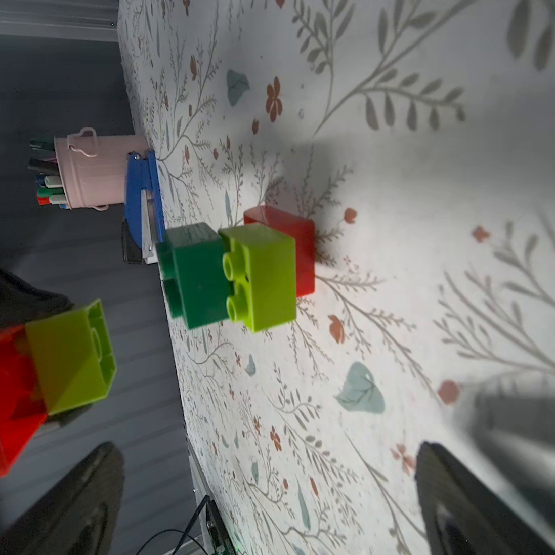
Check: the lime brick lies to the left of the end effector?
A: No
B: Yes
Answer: B
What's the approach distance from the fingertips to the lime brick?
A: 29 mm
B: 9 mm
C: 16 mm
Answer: A
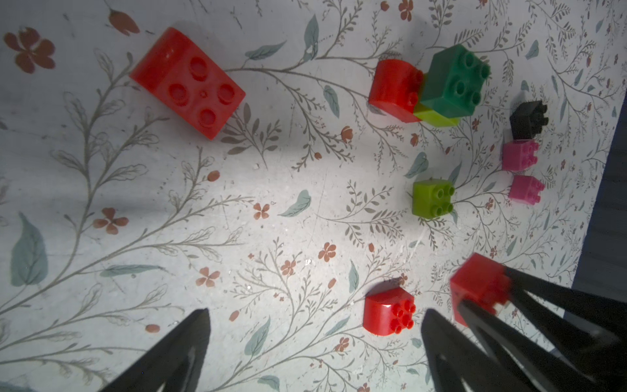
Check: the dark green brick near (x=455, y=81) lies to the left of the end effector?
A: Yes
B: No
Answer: B
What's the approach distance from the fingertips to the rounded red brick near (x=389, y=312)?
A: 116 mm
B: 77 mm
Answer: B
